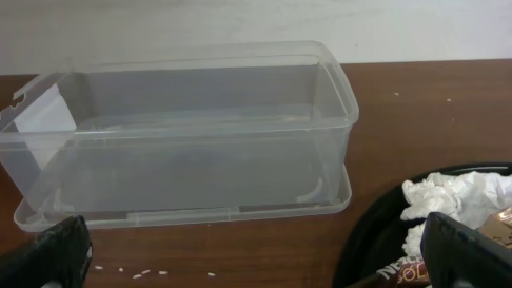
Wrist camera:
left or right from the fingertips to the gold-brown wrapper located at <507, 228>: right
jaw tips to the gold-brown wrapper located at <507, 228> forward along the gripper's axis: 4.8 in
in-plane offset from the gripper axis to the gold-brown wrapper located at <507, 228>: right 7.5 in and down 4.8 in
